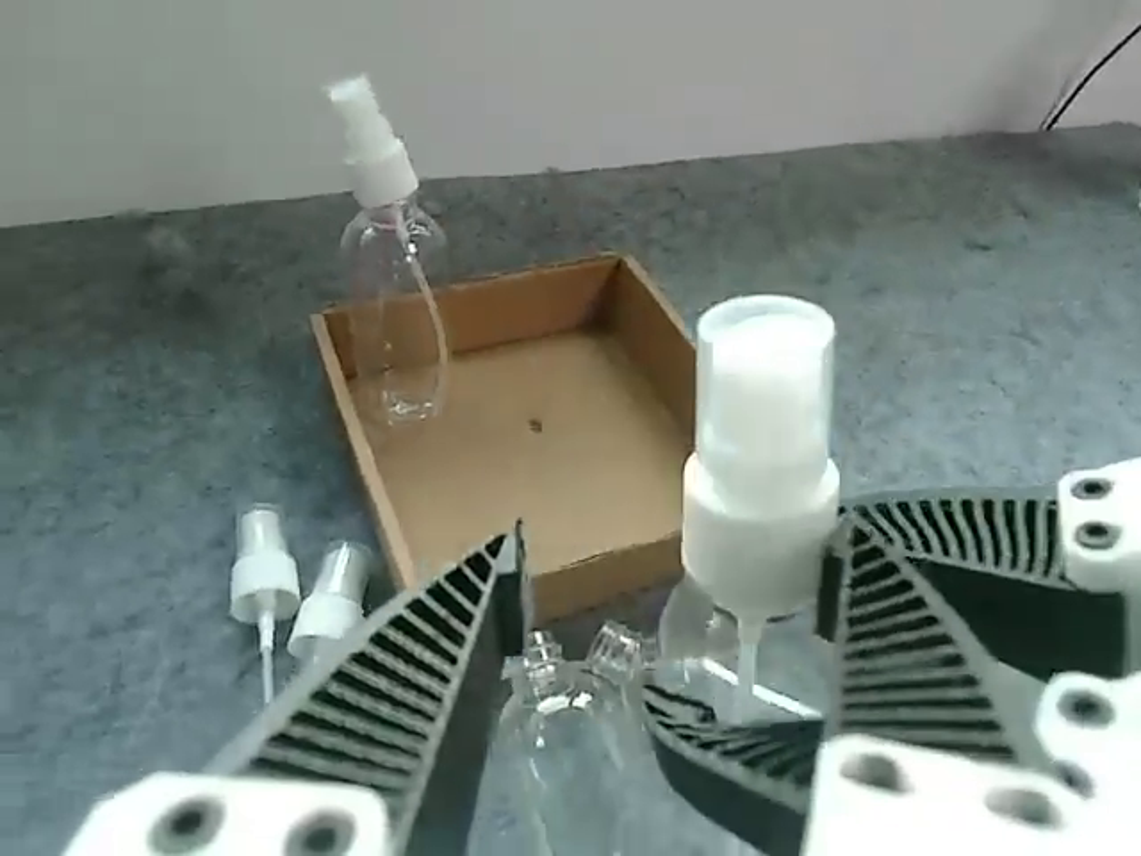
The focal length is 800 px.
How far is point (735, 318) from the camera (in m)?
0.105
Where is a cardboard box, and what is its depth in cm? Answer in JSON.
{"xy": [560, 432], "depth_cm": 34.9}
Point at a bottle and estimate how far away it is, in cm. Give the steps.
Position in the image: (394, 245)
Opposite edges: (344, 253), (445, 246)
Apparent span = sqrt((445 - 344)^2 + (253 - 246)^2) = 101 px
Real span ≈ 3.7 cm
Distance from the camera = focal length * real span / apparent span = 800 * 3.7 / 101 = 29.3 cm
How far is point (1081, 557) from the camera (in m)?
0.114
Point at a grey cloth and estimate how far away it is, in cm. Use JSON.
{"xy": [972, 266], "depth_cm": 45.6}
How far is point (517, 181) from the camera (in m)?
0.470
